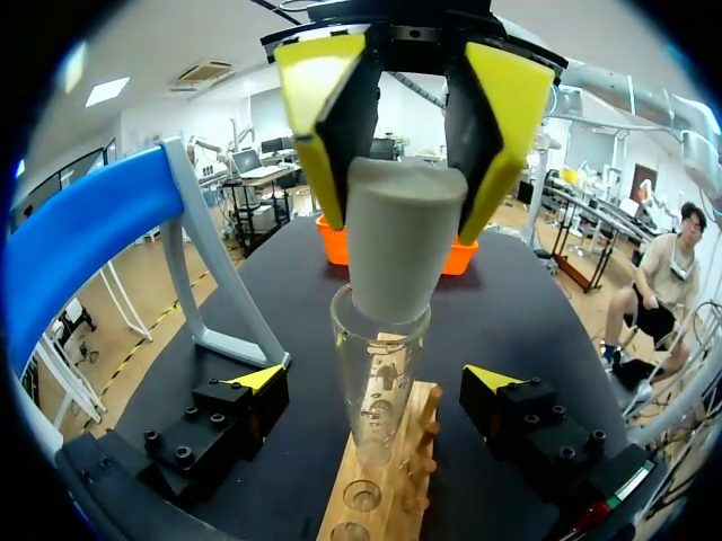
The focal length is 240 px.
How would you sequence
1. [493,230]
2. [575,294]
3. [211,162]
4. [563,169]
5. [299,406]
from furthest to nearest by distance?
[563,169], [211,162], [493,230], [575,294], [299,406]

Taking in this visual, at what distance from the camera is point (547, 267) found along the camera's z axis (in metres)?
1.816

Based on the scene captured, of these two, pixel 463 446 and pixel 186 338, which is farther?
pixel 186 338

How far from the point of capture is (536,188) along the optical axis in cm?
177.9

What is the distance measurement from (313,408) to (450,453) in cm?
14.9

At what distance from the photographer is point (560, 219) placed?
315.4cm

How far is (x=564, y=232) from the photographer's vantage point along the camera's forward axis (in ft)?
8.886

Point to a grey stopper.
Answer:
(389,242)

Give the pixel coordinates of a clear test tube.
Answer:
(377, 351)

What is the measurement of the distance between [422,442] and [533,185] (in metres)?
5.111

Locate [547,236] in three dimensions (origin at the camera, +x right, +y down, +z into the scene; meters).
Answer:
(2.472, -0.643, 2.677)

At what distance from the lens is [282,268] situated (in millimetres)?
449

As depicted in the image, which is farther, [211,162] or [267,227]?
[211,162]

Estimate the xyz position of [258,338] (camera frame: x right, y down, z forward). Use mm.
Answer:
(-122, 61, 232)

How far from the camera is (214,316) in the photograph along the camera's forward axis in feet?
1.088

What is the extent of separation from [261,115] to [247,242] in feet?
15.135

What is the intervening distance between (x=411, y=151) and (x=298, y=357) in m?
5.107

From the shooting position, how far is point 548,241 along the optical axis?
2.516 metres

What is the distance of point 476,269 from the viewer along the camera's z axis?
45.3 centimetres
